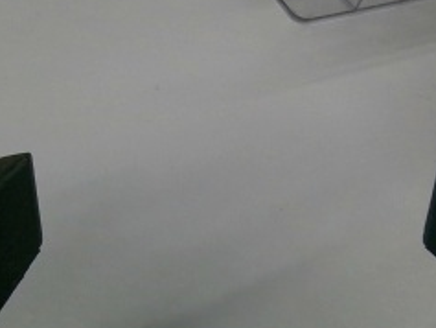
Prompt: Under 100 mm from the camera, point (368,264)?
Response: no

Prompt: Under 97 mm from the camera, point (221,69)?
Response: no

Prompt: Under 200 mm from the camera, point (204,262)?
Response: yes

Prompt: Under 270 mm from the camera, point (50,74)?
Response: yes

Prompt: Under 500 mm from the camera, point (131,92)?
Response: yes

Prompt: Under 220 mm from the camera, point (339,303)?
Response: yes

